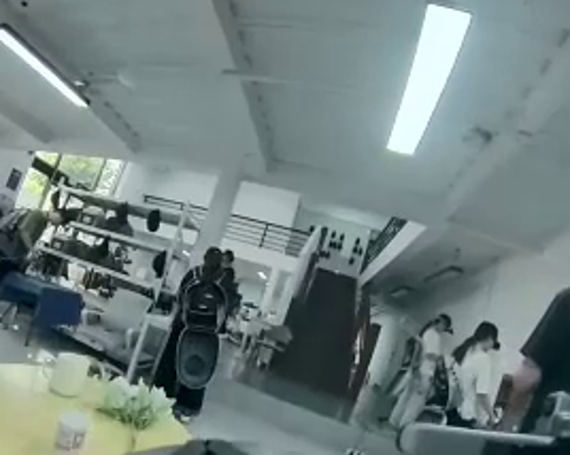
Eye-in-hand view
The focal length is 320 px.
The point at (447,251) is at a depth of 4.82 m.
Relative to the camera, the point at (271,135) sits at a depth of 3.39 m.
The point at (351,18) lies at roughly 1.89 m from the camera.
